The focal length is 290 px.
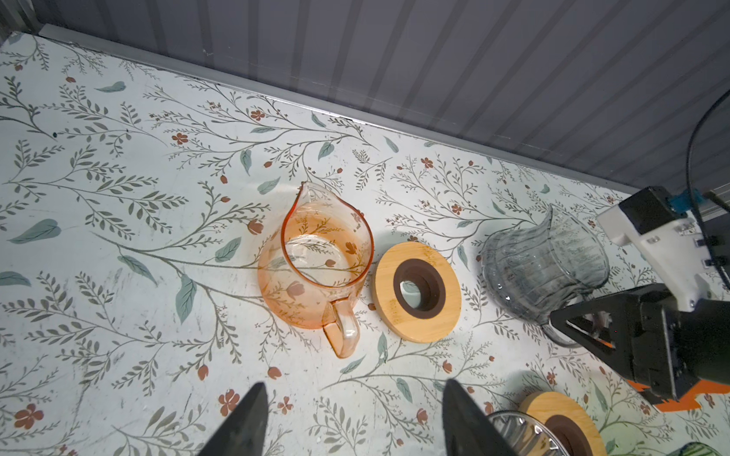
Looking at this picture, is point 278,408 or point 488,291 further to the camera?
point 488,291

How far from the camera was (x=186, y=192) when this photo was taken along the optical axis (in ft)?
0.97

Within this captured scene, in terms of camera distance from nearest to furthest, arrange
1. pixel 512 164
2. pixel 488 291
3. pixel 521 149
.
pixel 488 291, pixel 512 164, pixel 521 149

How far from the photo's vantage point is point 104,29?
0.35m

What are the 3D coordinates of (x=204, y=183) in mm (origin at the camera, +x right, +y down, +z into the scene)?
(-170, -43, 305)

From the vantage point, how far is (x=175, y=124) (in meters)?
0.32

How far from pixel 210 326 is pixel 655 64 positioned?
0.61 m

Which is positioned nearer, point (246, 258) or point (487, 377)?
point (246, 258)

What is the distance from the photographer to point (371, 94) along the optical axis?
1.449ft

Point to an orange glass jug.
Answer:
[315,263]

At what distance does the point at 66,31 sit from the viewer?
1.133 feet

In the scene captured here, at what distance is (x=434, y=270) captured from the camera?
32.3 cm

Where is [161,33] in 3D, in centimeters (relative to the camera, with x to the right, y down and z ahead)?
(-25.7, -22.9, 36.1)

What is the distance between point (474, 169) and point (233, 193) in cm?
34.5

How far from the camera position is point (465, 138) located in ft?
1.70

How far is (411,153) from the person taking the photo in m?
0.43

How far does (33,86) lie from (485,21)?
495mm

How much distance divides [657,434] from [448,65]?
0.50 metres
